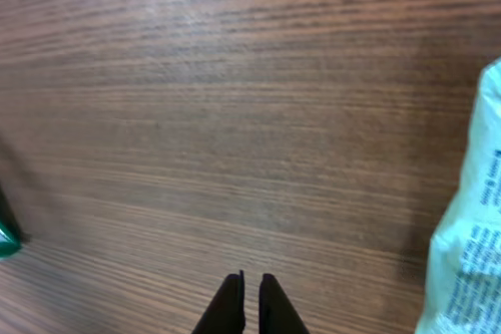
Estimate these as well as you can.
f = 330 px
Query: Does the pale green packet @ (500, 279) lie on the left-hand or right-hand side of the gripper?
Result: Looks like right.
